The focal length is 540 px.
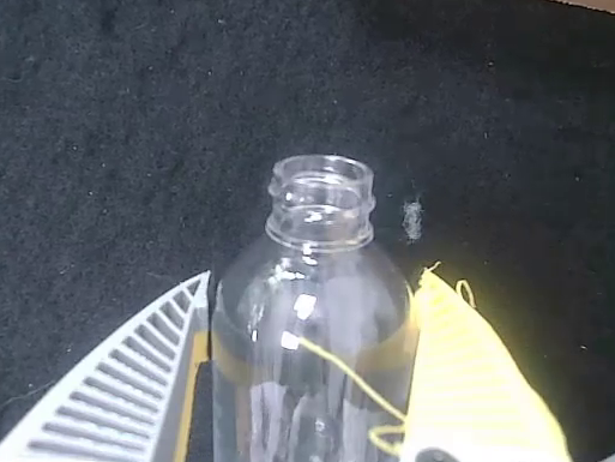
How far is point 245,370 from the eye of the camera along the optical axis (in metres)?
0.110

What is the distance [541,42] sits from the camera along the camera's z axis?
19.1cm

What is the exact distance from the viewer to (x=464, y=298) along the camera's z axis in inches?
7.36

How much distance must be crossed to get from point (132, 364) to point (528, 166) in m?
0.148

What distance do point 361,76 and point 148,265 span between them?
9.8 centimetres

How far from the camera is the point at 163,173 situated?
0.184 m

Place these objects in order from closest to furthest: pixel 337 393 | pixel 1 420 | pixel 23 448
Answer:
pixel 23 448 → pixel 337 393 → pixel 1 420

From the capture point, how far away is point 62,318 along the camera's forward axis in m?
0.181

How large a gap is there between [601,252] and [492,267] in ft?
0.123

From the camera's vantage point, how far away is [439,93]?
18.9 centimetres

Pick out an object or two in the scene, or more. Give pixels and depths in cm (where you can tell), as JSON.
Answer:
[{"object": "black tabletop", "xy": [61, 114], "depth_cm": 18.3}, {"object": "uncapped clear plastic bottle", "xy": [317, 221]}]

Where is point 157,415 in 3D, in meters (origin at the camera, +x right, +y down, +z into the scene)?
(-0.024, 0.030, 0.089)

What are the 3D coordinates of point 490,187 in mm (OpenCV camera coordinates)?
(62, -15, 189)

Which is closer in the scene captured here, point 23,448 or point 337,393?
point 23,448

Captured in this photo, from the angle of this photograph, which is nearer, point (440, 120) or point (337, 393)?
point (337, 393)

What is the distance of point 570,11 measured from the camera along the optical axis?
0.191 metres

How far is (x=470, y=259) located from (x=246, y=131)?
0.088 meters

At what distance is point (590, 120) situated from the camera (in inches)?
7.53
